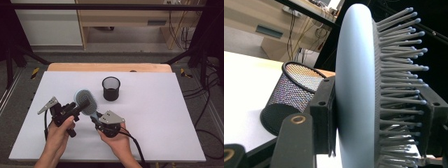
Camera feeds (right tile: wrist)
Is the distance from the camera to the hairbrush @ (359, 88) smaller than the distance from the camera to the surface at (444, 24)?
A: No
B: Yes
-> B
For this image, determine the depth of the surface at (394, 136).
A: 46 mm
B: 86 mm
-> B
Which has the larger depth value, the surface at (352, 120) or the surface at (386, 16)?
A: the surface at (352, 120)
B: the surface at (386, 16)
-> B
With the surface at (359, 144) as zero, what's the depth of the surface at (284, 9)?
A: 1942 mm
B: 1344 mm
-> B
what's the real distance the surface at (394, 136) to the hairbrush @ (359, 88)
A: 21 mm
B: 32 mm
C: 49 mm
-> B
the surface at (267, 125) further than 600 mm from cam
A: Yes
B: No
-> B
